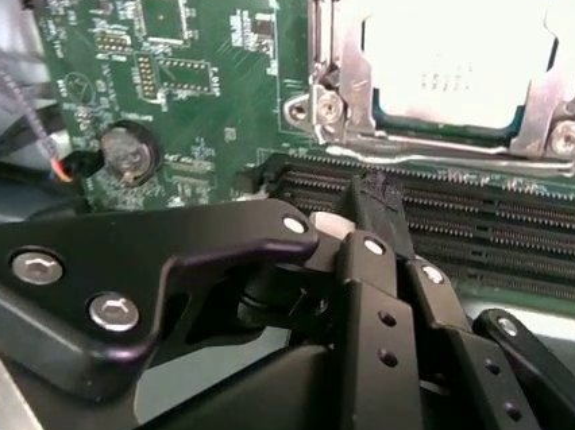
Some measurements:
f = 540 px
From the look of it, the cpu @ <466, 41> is 13.9 cm from the camera.
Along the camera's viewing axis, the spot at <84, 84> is 20.2 cm out.
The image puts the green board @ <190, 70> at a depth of 18.3 cm.
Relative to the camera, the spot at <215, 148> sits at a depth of 19.6 cm.
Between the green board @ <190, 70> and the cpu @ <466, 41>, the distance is 9.0 cm.
